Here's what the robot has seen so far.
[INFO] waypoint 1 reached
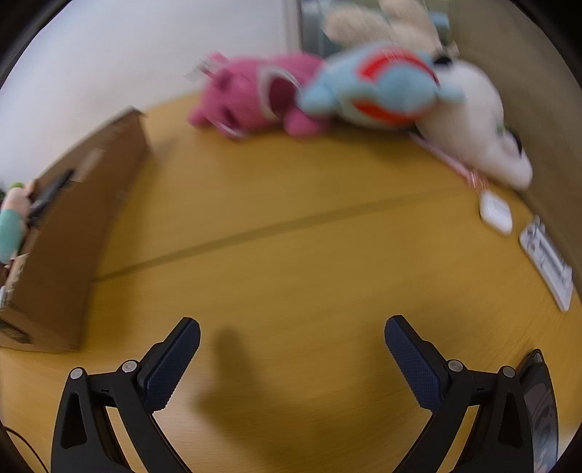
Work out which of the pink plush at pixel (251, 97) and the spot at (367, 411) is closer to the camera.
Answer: spot at (367, 411)
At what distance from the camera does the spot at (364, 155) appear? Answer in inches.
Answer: 8.4
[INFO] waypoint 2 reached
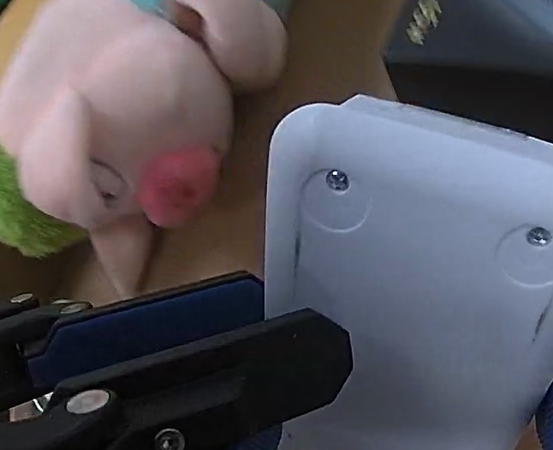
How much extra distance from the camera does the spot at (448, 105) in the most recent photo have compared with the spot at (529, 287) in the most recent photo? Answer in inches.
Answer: 2.9
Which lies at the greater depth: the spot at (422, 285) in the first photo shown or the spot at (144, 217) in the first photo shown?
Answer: spot at (144, 217) in the first photo shown
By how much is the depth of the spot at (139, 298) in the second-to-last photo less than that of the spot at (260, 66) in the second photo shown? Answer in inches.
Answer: 2.4
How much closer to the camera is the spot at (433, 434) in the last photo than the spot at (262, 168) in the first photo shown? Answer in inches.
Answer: 4.1
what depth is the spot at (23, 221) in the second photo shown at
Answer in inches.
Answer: 6.9
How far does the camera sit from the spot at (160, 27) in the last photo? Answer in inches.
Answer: 6.6
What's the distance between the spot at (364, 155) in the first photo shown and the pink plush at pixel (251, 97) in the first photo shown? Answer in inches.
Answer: 5.6
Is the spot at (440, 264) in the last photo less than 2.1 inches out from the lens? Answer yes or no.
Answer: no
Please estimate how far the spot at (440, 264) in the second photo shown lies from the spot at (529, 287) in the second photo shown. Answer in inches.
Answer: 0.6
